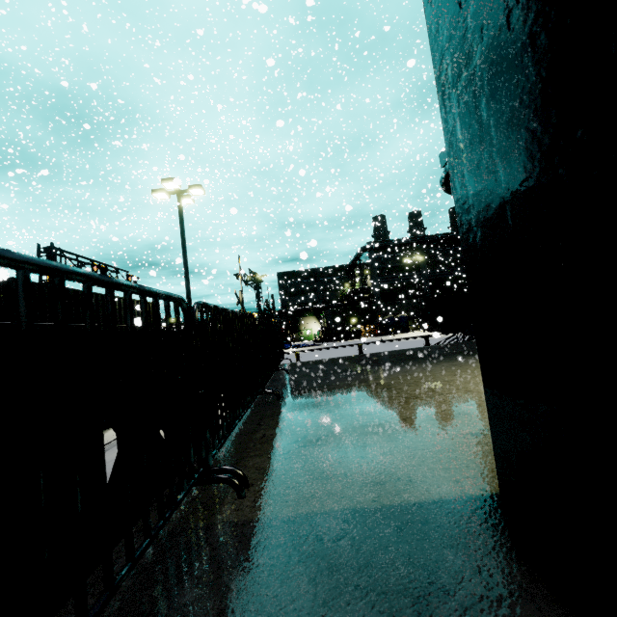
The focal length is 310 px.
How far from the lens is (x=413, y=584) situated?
876 mm

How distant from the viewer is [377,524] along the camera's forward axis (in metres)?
1.15

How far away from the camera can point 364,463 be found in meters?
1.67

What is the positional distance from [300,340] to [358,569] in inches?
2501

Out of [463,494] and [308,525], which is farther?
[463,494]

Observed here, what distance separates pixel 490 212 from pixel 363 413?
1.98 metres

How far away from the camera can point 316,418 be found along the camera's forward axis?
2.60m

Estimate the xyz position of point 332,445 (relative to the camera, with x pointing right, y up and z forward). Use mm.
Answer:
(151, -877, 1970)

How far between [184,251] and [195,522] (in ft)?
50.3

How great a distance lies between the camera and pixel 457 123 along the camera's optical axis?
3.83 feet

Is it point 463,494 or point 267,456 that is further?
point 267,456

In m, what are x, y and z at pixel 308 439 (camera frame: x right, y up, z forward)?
(0.00, -0.91, 2.14)

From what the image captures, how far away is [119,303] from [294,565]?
1157cm

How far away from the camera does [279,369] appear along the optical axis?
5.54 meters

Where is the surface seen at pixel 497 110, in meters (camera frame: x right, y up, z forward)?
(0.58, 0.61, 0.94)

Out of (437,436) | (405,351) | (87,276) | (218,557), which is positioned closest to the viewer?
(87,276)

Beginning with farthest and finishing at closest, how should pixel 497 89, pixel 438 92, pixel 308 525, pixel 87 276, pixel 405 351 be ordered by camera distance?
pixel 405 351 > pixel 438 92 > pixel 308 525 > pixel 497 89 > pixel 87 276

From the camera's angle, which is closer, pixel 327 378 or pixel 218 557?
pixel 218 557

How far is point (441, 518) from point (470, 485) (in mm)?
285

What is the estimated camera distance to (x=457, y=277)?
161ft

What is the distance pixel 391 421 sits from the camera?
2295 mm

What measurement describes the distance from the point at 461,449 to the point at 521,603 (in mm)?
956

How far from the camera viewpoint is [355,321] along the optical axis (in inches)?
1907
